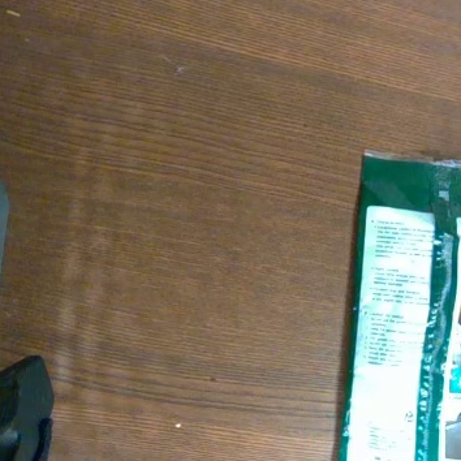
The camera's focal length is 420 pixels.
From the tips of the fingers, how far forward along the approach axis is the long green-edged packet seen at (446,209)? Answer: About 229 millimeters.
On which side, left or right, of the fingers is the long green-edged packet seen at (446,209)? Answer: Right.
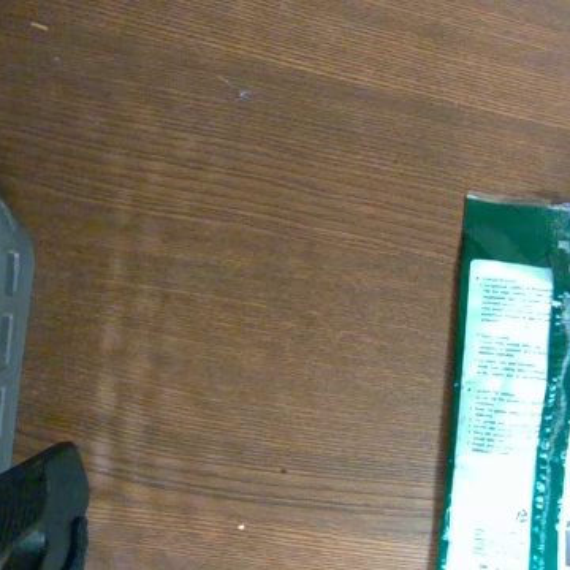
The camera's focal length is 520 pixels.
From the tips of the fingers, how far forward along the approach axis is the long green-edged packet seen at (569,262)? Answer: About 229 millimeters.
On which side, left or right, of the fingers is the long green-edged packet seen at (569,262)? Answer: Right.
